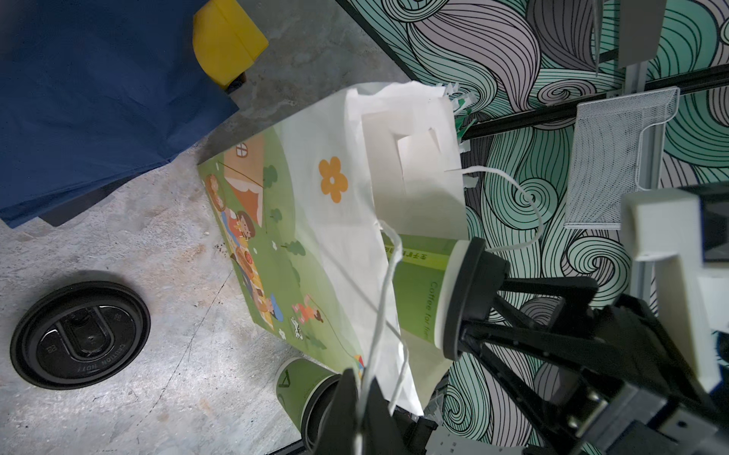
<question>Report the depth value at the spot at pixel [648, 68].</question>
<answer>53.3 centimeters</answer>
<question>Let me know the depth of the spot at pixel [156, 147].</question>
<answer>23.4 centimeters</answer>
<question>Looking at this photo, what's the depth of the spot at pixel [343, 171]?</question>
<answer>13.9 centimeters</answer>
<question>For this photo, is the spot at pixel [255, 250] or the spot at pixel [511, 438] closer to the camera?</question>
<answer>the spot at pixel [255, 250]</answer>
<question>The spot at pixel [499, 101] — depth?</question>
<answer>72.3 centimeters</answer>
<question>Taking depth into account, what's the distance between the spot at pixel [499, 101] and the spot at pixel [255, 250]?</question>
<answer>77.6 centimeters</answer>
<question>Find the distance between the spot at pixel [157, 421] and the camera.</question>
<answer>29.1 centimeters</answer>
